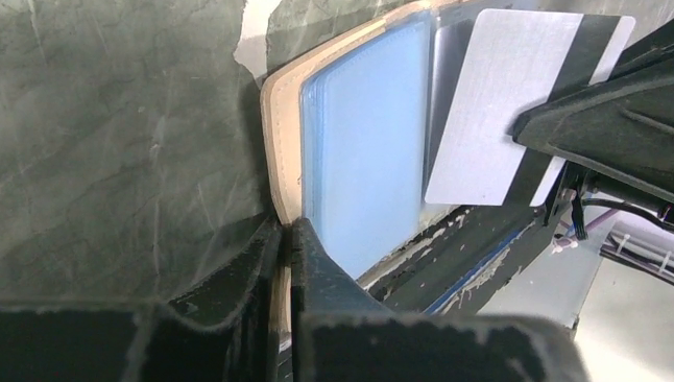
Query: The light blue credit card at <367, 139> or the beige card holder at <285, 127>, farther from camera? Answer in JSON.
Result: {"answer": "light blue credit card"}
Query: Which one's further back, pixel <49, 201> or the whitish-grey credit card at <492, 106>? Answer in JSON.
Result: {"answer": "whitish-grey credit card at <492, 106>"}
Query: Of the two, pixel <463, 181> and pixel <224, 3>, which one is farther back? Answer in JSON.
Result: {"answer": "pixel <463, 181>"}
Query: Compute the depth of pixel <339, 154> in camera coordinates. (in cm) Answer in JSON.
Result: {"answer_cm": 14.8}
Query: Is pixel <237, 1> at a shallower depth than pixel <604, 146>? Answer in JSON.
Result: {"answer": true}
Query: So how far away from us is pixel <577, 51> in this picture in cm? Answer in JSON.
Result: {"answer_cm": 16.2}
